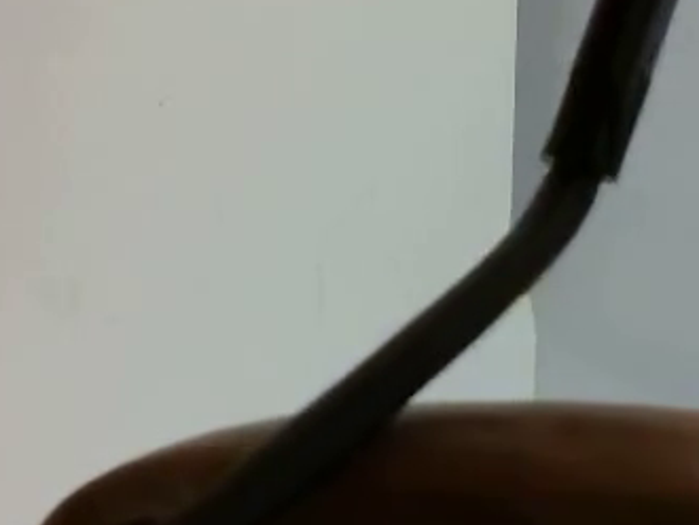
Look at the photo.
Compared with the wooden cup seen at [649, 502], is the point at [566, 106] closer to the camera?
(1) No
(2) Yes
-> (1) No
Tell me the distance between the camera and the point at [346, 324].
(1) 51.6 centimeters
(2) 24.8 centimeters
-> (1) 51.6 centimeters
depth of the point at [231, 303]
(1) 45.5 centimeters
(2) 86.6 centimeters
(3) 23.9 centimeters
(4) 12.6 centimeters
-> (1) 45.5 centimeters
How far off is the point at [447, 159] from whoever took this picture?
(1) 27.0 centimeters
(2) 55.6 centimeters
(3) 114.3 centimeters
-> (2) 55.6 centimeters
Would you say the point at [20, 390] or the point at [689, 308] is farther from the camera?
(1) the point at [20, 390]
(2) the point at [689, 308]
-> (2) the point at [689, 308]
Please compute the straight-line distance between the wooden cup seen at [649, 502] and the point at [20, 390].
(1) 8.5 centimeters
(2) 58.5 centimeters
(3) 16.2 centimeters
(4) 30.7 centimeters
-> (4) 30.7 centimeters
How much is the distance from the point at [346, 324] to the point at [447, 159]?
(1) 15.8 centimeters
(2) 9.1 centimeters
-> (2) 9.1 centimeters
